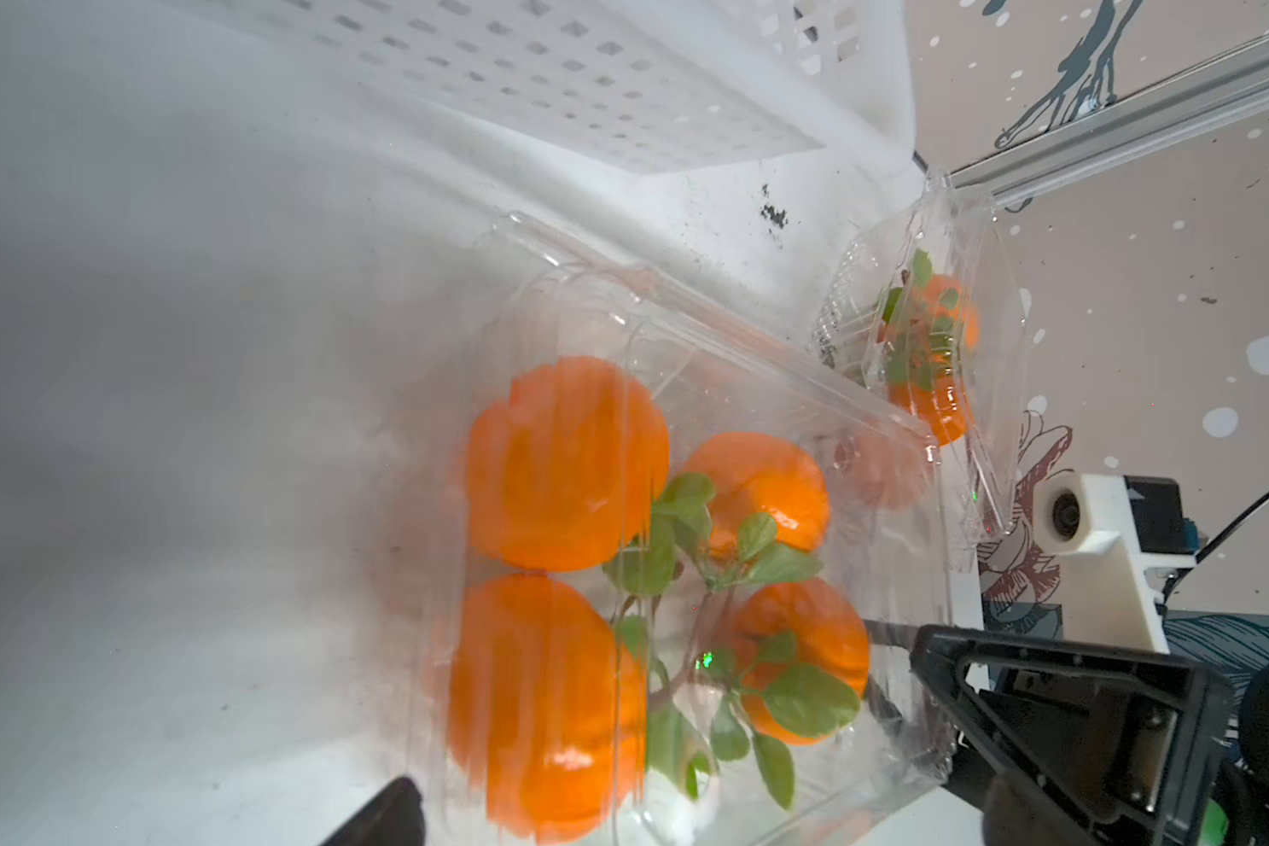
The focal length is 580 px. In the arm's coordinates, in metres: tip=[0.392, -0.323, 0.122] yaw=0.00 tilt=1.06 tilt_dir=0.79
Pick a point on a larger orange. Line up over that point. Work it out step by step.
Larger orange: at (547, 689)
Spot straight below the gripper: (516, 749)
Offset right in the picture ≈ 0.004 m
Offset up in the picture ≈ 0.011 m
Picture right, in the arm's axes = (cos(yaw), sin(yaw)) = (cos(0.00), sin(0.00)) = (1.000, 0.000)
Picture up, in the arm's axes = (-sin(yaw), cos(yaw)) = (0.000, 1.000)
Move = offset right × picture right + offset up × picture up = 0.004 × (1.000, 0.000) + 0.011 × (0.000, 1.000) = (0.004, 0.011) m
New position = tip + move = (0.392, -0.323) + (0.004, 0.011) = (0.396, -0.312) m
Length of the move = √(0.004² + 0.011²) = 0.012 m
Lined up to begin with (within 0.02 m)? 0.012 < 0.02, so yes
